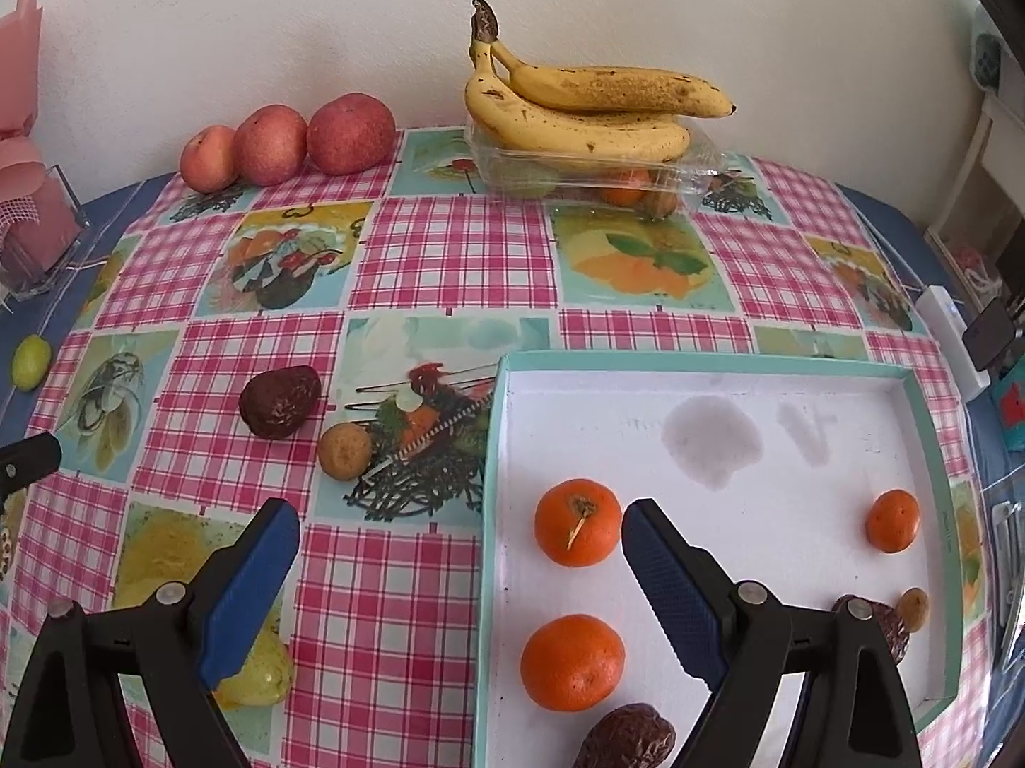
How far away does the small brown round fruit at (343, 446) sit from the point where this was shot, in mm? 185 millimeters
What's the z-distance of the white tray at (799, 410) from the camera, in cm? 19 centimeters
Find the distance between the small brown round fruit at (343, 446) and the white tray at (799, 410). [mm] 248 millimeters
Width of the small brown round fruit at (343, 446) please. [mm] 25 millimeters
